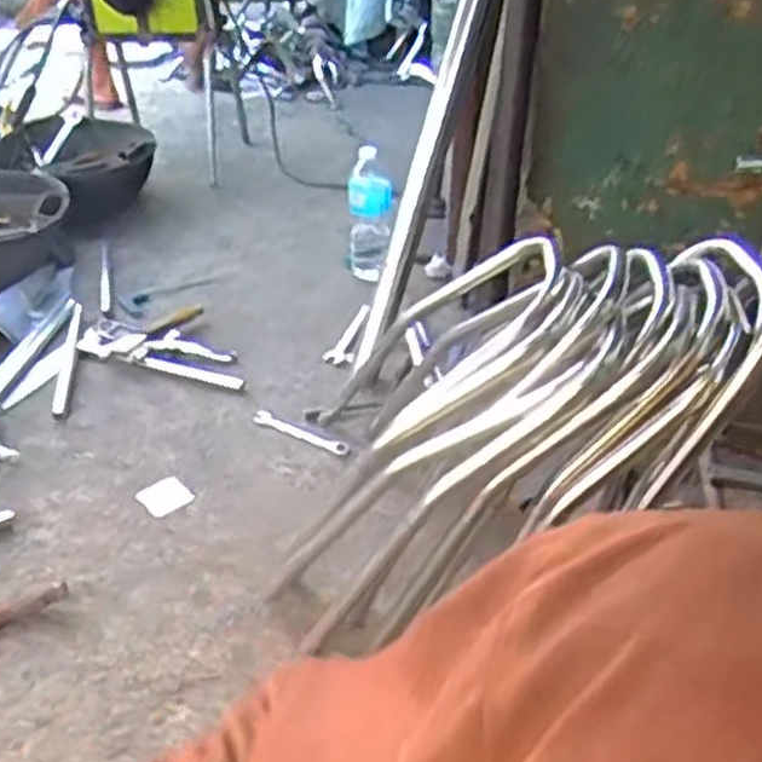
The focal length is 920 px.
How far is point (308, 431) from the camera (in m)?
1.412
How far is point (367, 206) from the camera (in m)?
1.780
